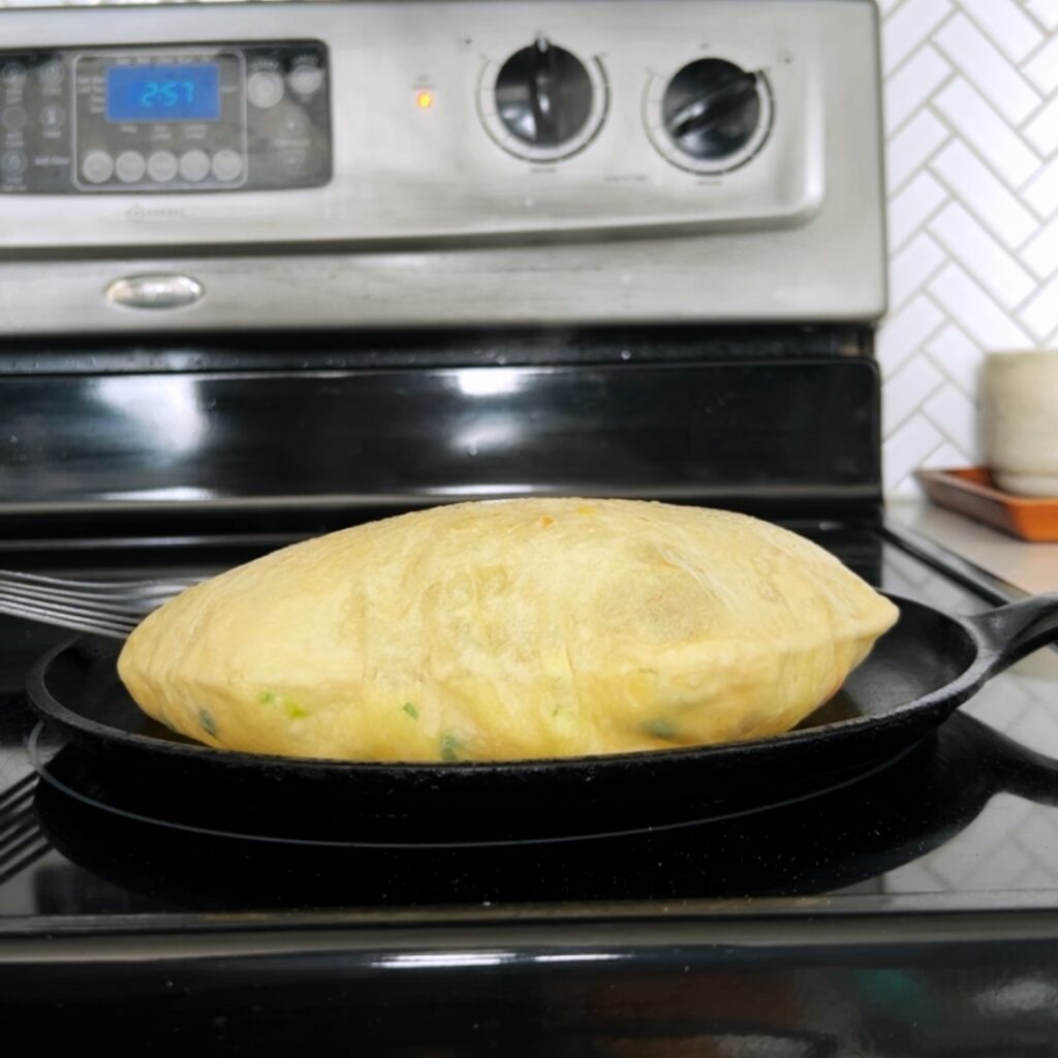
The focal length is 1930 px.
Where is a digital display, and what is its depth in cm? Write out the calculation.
Location: (163, 93)
Edge pixels: (106, 94), (219, 91)
Apparent span = sqrt((219 - 106)^2 + (94 - 91)^2) = 113 px
Physical span ≈ 4.9 cm
Distance from the camera = focal length * physical span / apparent span = 1930 * 4.9 / 113 = 83.7 cm
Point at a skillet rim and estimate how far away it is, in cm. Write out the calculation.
Location: (440, 769)
Edge pixels: (48, 717), (988, 673)
Apparent span = sqrt((988 - 48)^2 + (717 - 673)^2) = 941 px
Physical span ≈ 25.9 cm
Distance from the camera = focal length * physical span / apparent span = 1930 * 25.9 / 941 = 53.1 cm
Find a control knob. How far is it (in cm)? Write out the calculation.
Location: (546, 98)
Edge pixels: (528, 47), (565, 152)
Apparent span = sqrt((565 - 528)^2 + (152 - 47)^2) = 111 px
Physical span ≈ 4.9 cm
Distance from the camera = focal length * physical span / apparent span = 1930 * 4.9 / 111 = 85.2 cm
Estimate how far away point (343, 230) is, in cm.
84.7
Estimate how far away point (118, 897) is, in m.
0.515
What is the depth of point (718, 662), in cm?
53.9
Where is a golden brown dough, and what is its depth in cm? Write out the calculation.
Location: (510, 636)
Edge pixels: (119, 663), (896, 611)
Apparent span = sqrt((896 - 119)^2 + (663 - 611)^2) = 779 px
Physical span ≈ 22.4 cm
Distance from the camera = focal length * physical span / apparent span = 1930 * 22.4 / 779 = 55.5 cm
